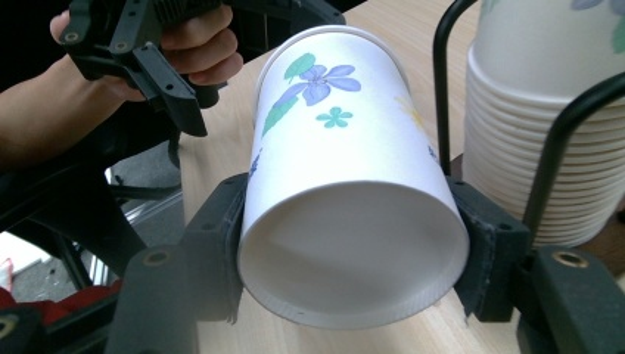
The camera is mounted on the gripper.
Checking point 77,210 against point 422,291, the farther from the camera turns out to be point 77,210.
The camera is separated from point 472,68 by 5.3 inches.
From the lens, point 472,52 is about 5.4 inches away.
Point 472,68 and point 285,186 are 4.6 inches apart.
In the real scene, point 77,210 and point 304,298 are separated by 18.1 inches, point to point.
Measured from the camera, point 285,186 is 2.2 inches away.
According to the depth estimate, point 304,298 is 2.8 inches from the camera.
